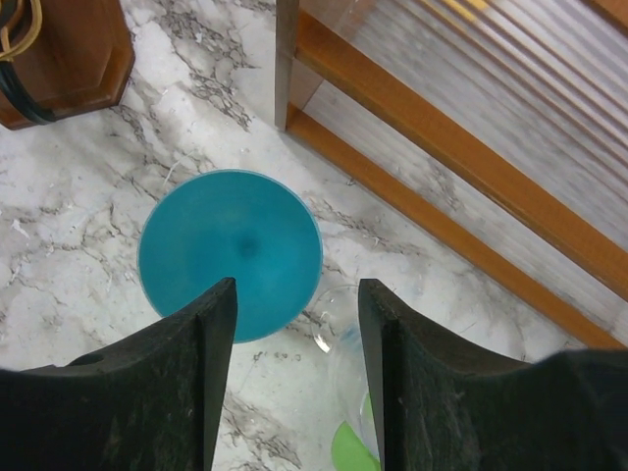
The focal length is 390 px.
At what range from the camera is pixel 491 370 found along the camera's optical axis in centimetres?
6.2

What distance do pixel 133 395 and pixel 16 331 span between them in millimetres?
345

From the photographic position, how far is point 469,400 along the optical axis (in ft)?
0.169

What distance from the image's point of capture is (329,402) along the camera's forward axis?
35.2 centimetres

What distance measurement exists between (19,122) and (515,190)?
370mm

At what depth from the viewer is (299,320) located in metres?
0.348

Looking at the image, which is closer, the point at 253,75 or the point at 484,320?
the point at 253,75

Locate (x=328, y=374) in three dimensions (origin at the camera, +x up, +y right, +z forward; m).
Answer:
(-0.125, 0.011, 0.351)

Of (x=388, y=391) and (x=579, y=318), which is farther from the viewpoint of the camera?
(x=579, y=318)

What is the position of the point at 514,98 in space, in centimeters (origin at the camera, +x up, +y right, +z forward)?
(13.3, 19.1, 36.7)

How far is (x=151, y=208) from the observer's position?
0.334 metres

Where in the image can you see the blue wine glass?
(231,253)

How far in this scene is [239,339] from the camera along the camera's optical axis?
7.05 inches

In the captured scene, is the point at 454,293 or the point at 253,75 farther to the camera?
the point at 454,293

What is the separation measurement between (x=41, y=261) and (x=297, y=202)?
0.874ft

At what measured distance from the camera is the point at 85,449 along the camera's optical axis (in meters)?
0.055

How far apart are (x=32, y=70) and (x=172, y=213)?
234 mm

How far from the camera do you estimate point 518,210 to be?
0.201 m
